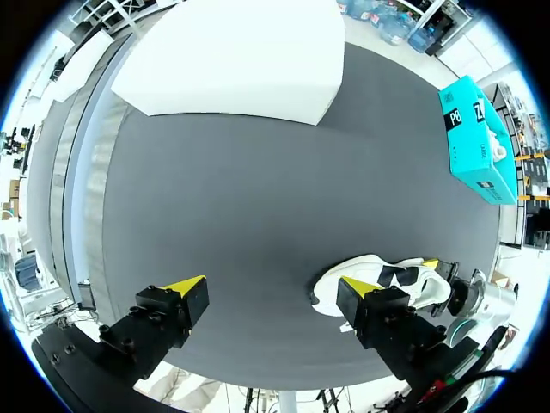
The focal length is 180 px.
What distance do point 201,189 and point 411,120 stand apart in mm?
494

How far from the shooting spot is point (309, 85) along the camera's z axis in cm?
18.3

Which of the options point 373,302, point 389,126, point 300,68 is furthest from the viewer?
point 389,126

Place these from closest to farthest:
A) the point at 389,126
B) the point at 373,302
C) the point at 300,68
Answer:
the point at 373,302, the point at 300,68, the point at 389,126

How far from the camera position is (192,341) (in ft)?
1.060

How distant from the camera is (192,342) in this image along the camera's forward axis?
1.060 feet

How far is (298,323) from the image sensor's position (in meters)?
0.316

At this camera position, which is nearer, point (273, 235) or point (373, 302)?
point (373, 302)

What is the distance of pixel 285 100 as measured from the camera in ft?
0.761

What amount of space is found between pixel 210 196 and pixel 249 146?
0.114 metres

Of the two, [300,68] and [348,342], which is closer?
[300,68]

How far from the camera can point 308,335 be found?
31.7 centimetres

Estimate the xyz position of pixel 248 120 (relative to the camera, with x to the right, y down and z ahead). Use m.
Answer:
(-0.046, -0.167, 0.305)

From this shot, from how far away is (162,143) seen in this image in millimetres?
308

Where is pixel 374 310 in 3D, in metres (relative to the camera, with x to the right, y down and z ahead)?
(0.043, 0.042, 0.060)

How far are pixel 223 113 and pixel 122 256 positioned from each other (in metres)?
0.406

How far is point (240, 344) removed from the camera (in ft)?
1.051

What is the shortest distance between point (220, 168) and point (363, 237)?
0.292 metres

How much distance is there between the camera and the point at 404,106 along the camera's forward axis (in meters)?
0.299

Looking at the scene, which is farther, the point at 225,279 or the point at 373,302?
the point at 225,279

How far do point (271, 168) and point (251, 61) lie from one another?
0.595 feet

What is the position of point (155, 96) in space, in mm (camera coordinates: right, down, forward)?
(-209, -201, 222)

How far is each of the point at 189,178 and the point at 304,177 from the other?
21.1 centimetres
